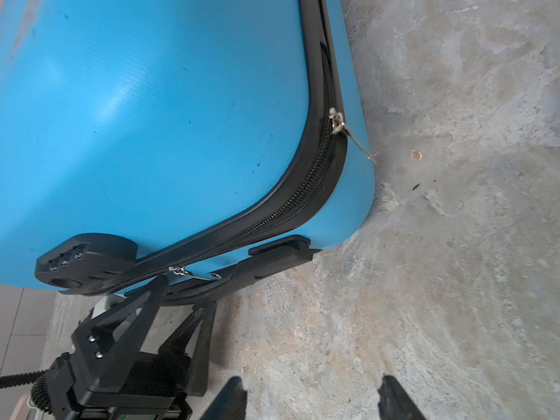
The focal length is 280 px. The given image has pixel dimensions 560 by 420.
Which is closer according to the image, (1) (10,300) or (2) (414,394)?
(2) (414,394)

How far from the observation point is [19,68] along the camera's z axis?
0.352 ft

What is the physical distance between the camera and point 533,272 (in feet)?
0.504

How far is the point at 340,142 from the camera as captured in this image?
14.8 cm

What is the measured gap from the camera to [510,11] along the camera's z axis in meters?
0.214

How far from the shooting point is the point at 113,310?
0.798 ft

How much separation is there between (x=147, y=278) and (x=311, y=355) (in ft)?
0.479

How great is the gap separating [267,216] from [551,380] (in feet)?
0.588

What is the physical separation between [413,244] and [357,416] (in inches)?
5.00

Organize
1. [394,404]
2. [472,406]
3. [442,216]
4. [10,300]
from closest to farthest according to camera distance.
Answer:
[394,404], [472,406], [442,216], [10,300]

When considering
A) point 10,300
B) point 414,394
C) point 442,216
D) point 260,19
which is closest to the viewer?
point 260,19

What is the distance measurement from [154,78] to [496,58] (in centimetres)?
24.6

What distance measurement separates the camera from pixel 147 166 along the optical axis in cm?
11.9

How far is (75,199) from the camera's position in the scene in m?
0.136

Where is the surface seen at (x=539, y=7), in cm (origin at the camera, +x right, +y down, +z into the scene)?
(19.3, -14.0, 20.1)

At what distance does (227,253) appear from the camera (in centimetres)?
20.2

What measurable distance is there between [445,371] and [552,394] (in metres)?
0.054

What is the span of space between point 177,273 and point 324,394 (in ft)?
0.486

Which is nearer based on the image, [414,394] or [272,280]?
[414,394]

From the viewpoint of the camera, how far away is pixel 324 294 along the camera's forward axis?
0.785ft

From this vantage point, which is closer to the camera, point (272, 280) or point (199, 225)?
point (199, 225)

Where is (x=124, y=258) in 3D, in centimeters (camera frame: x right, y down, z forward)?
(-9.0, 2.7, 17.1)

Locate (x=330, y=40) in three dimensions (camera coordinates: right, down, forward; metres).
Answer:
(0.030, -0.091, 0.167)
